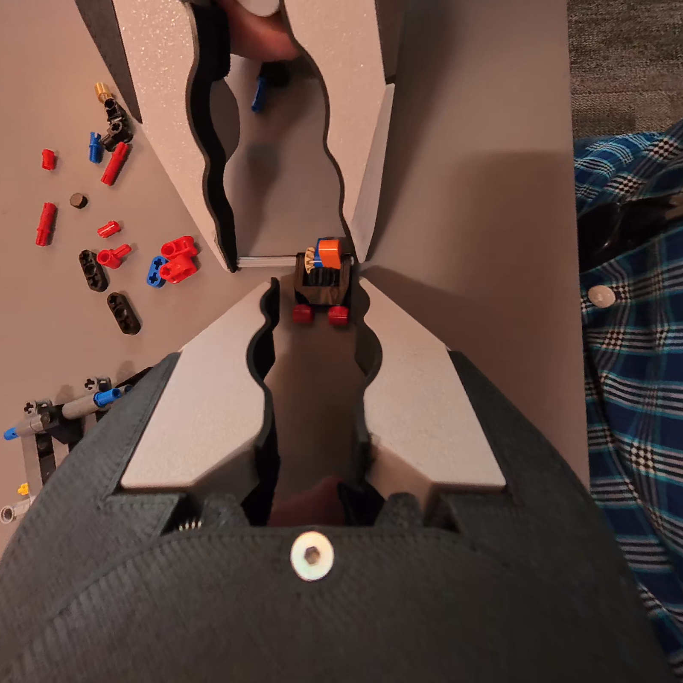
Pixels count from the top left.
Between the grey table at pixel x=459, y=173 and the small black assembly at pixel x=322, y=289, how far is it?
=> 8.3 cm.
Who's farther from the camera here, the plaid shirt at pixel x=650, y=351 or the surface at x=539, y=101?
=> The surface at x=539, y=101.
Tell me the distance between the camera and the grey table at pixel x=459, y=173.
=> 15.7 cm.
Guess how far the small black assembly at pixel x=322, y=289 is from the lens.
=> 14.6 cm.
